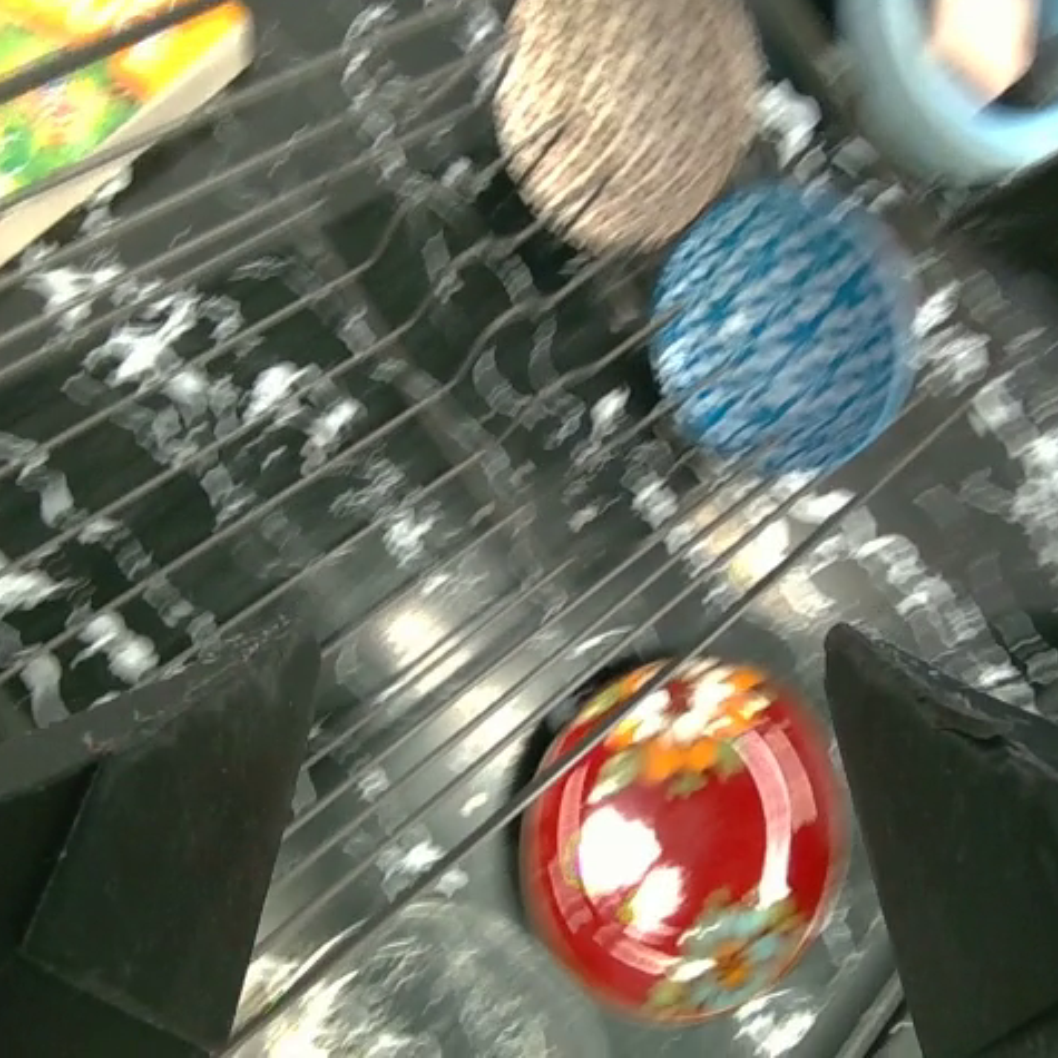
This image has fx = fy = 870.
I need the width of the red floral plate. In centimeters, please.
Around 16 centimetres.
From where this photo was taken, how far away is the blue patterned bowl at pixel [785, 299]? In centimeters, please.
Around 35 centimetres.
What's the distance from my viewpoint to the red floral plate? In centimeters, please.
Around 40 centimetres.
